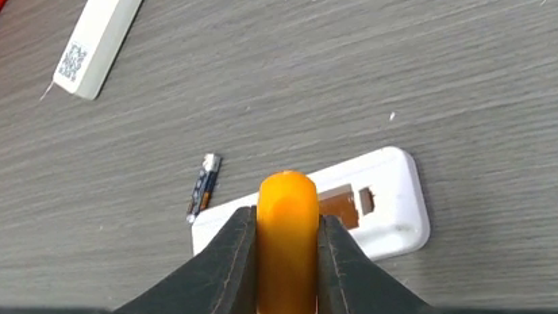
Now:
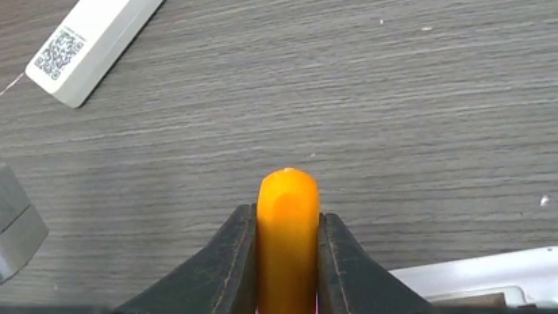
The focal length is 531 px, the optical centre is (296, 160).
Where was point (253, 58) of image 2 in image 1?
[204, 41]
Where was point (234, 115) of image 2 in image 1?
[196, 87]
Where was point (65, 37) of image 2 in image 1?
[75, 48]
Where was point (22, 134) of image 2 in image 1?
[62, 124]
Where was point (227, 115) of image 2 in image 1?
[192, 88]
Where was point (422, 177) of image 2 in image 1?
[317, 112]
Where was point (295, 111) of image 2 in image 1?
[235, 77]
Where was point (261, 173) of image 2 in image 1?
[217, 126]
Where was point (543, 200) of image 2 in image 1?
[392, 116]
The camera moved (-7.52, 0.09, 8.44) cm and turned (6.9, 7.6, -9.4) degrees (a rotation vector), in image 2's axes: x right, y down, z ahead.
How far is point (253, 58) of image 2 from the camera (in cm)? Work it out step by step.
In image 1: (204, 41)
Lens distortion: small
With the camera's turn undone = (204, 41) rotated by (-6.9, -7.6, 9.4) degrees = (148, 85)
Disparity in x = 148 − 253 = -105 px
Pixels from centre = 148 − 296 = -148 px
Depth = (focal length × move right − pixels from centre × move ahead) ÷ disparity = (531 × (-7.52) − (-148) × 8.44) ÷ (-105) = (-3993.12 − (-1249.12)) ÷ (-105) = -2744 ÷ (-105) = 26.1 cm
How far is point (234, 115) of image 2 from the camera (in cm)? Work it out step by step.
In image 1: (196, 87)
Lens distortion: small
With the camera's turn undone = (196, 87) rotated by (-6.9, -7.6, 9.4) degrees = (131, 128)
Disparity in x = 131 − 234 = -103 px
Pixels from centre = 131 − 296 = -165 px
Depth = (focal length × move right − pixels from centre × move ahead) ÷ disparity = (531 × (-7.52) − (-165) × 8.44) ÷ (-103) = (-3993.12 − (-1392.6)) ÷ (-103) = -2600.52 ÷ (-103) = 25.2 cm
